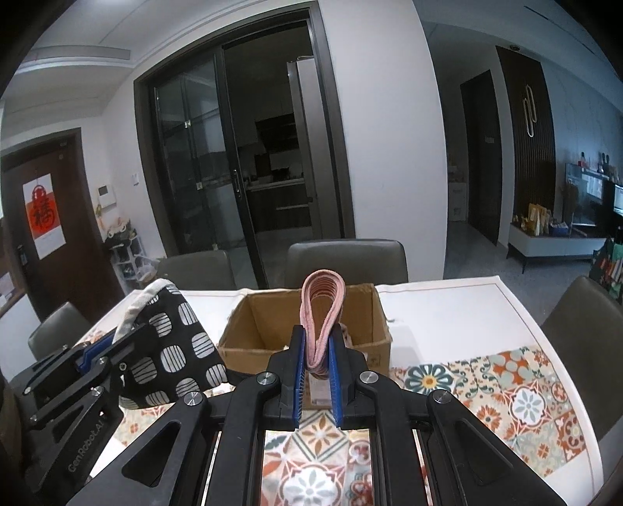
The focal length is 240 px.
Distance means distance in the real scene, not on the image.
The distance of the spot at pixel (x=401, y=173) from the spot at pixel (x=177, y=325) is about 53.4 inches.
Measured point to point, the spot at pixel (x=335, y=287) and the spot at pixel (x=466, y=371) are 14.9 inches apart.
The camera sees the spot at pixel (x=268, y=196) at a depth of 132.8 inches.
